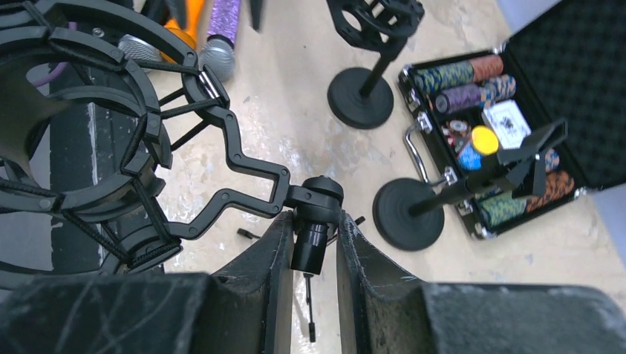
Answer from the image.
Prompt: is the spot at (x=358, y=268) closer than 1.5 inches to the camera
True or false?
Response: False

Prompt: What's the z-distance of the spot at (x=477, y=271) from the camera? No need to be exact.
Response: 19 inches

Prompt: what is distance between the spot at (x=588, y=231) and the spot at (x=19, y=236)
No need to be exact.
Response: 32 inches

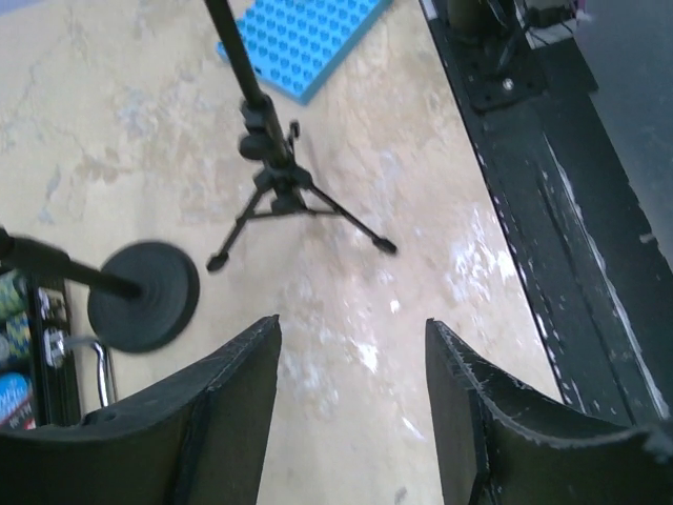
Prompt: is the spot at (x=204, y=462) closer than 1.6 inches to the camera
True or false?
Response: False

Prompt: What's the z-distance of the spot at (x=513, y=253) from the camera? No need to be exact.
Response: 15 inches

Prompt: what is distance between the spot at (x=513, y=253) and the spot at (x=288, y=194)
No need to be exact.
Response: 8 inches

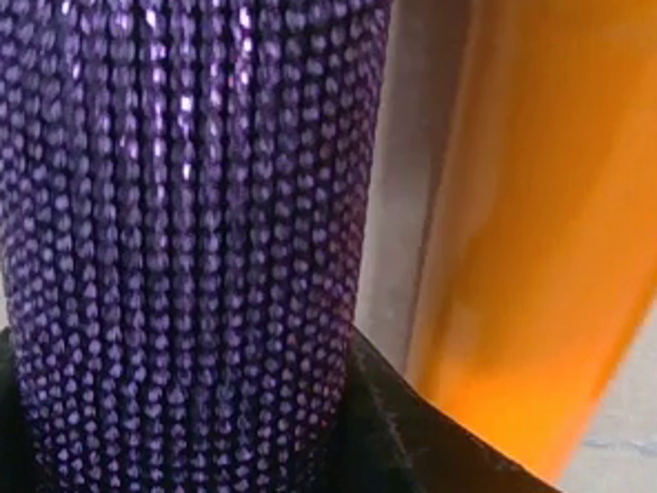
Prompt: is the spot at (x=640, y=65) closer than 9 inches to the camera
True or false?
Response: True

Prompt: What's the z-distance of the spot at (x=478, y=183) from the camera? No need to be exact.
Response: 6 inches

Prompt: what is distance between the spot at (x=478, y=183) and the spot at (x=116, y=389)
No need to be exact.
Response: 3 inches

